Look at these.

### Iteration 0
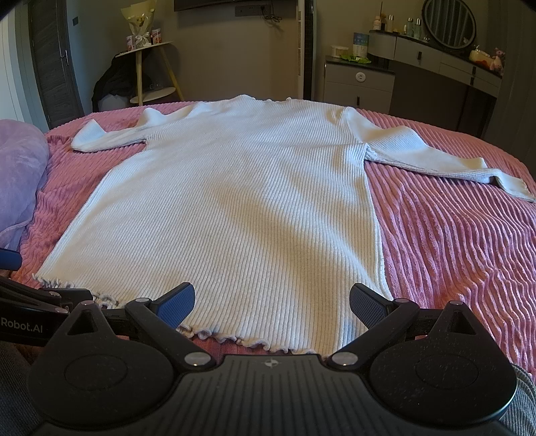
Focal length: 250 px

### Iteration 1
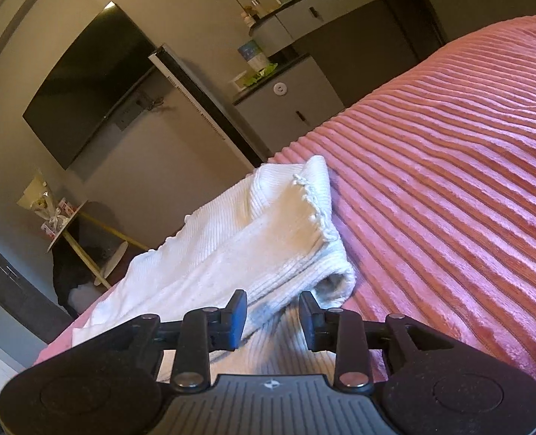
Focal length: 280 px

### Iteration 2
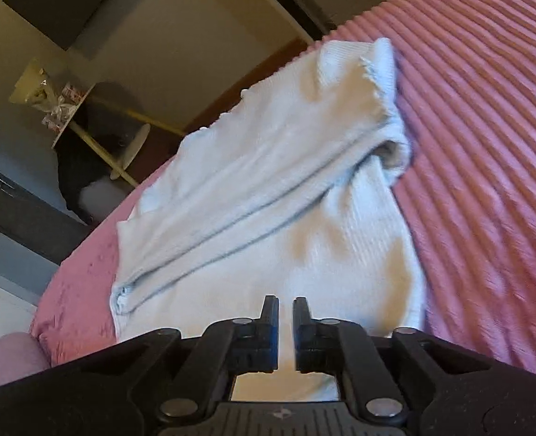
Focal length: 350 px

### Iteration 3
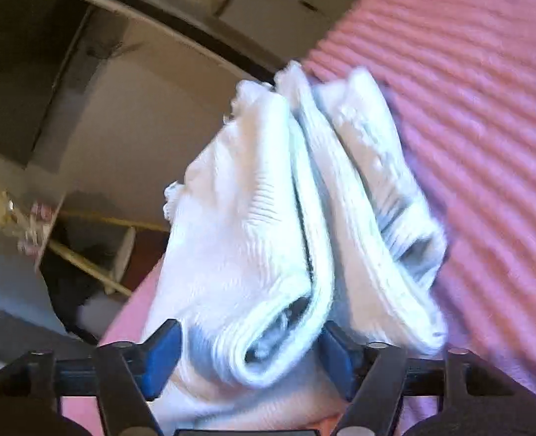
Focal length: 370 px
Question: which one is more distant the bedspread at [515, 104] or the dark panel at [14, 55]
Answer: dark panel

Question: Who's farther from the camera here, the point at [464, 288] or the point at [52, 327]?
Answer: point at [52, 327]

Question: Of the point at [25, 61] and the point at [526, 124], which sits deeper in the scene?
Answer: point at [25, 61]

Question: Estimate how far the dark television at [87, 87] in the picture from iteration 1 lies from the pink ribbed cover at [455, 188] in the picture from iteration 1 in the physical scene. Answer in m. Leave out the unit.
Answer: 1.763

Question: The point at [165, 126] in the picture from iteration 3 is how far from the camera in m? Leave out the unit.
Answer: 1.678

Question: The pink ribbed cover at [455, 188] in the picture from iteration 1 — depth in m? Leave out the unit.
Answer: 0.157

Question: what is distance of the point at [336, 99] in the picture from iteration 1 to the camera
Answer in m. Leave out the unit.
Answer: 1.126

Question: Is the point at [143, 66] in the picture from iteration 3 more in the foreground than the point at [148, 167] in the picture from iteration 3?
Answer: Yes.

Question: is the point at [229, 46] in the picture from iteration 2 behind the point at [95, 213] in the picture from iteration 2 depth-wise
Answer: No.

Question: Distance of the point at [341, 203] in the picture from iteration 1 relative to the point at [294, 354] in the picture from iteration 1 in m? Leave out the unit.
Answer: 0.132

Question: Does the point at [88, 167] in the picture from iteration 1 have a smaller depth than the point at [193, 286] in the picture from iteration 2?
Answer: No.

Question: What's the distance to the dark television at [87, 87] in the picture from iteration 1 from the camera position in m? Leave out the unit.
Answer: 1.245

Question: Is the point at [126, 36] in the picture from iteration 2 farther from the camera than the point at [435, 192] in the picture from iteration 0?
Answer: Yes.

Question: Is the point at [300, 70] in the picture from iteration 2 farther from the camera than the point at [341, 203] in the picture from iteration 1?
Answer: Yes.

